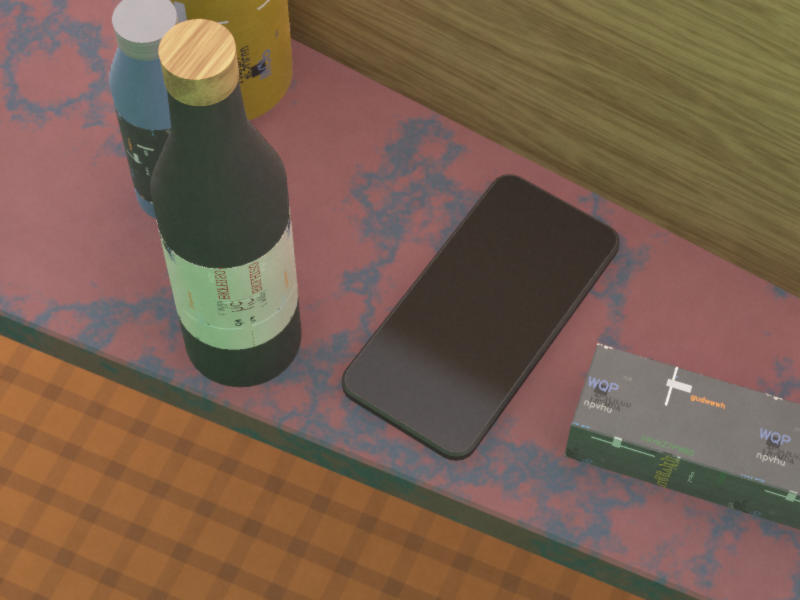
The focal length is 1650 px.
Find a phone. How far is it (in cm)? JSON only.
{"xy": [480, 316], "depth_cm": 83.9}
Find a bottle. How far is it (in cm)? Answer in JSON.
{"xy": [223, 216], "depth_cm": 70.0}
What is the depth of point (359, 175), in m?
0.892
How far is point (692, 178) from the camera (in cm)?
82.8
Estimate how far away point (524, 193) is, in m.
0.877
